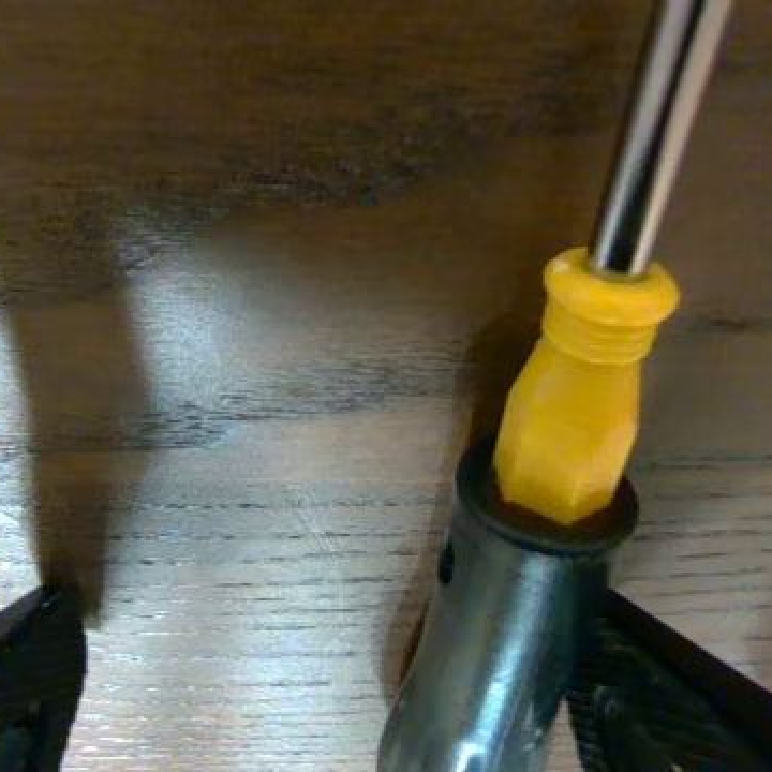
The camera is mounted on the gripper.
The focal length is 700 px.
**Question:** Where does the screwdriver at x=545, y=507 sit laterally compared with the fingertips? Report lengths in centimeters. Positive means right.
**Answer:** 2.2

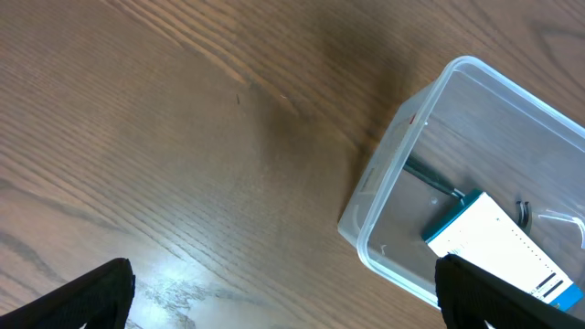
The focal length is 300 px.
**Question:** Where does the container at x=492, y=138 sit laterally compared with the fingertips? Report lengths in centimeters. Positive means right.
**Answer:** 23.1

